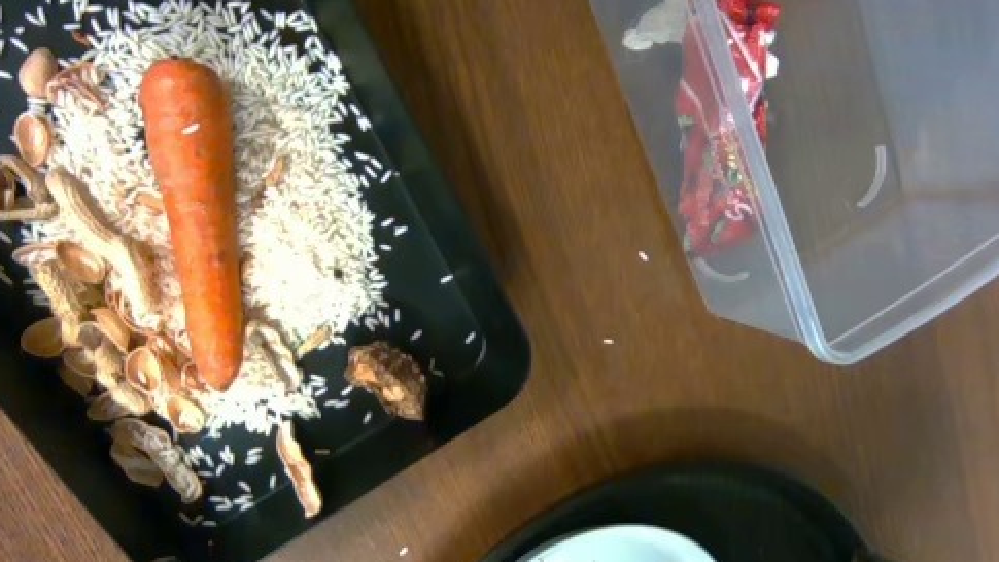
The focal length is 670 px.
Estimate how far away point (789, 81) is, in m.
0.375
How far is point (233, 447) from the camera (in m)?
0.303
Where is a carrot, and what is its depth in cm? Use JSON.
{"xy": [184, 93], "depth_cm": 24.9}
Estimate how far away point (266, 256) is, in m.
0.289
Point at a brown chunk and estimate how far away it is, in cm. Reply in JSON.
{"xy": [386, 373], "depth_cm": 30.7}
